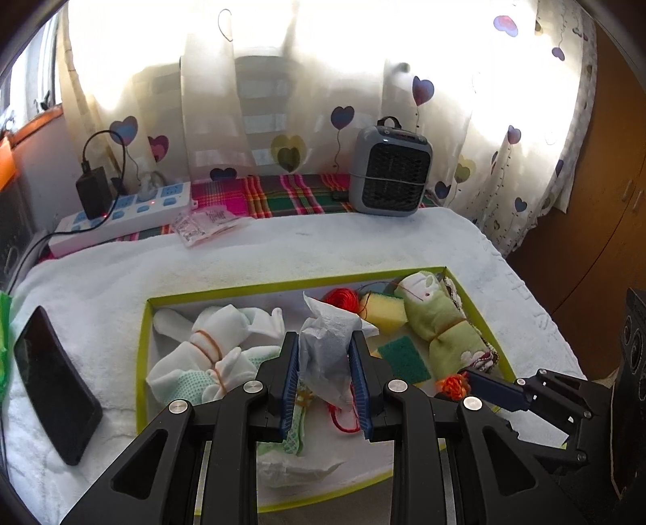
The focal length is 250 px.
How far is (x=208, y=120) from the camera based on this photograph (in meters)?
0.280

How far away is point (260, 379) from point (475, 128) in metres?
0.630

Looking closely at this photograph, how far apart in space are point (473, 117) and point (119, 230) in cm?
69.6

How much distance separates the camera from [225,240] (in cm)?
26.3

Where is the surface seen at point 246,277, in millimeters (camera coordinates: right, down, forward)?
(-72, 2, 230)

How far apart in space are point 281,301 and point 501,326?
0.253m

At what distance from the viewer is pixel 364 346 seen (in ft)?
0.337

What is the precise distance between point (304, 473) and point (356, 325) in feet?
0.258

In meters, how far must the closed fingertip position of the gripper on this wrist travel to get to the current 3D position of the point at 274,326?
0.047

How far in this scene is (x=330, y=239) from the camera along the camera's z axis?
0.300 meters

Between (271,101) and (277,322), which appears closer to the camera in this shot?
(277,322)

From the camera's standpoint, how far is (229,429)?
57 millimetres

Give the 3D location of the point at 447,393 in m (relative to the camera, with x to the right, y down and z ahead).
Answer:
(0.075, 0.071, 0.123)

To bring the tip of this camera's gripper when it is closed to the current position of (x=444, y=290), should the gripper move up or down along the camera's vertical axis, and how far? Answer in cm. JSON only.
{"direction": "up", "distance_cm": 2.1}

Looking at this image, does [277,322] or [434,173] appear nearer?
[277,322]

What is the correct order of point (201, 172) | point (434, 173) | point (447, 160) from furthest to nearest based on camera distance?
point (434, 173) > point (447, 160) > point (201, 172)

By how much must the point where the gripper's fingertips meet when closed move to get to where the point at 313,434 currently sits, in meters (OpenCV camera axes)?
(-0.006, 0.071, 0.010)

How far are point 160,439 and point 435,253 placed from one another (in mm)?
333

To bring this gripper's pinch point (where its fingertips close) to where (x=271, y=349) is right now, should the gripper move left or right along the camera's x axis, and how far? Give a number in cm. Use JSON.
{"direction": "left", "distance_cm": 3.0}

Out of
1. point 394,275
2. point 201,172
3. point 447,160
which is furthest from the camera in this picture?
point 447,160

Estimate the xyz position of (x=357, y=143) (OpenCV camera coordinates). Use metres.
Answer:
(0.048, -0.175, 0.299)

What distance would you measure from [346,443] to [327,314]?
0.099 meters

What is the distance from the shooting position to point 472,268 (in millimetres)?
294

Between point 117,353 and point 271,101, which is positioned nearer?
point 117,353

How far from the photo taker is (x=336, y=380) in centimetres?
11.2

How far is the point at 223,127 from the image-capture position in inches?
11.82

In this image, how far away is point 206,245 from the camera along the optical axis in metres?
0.252
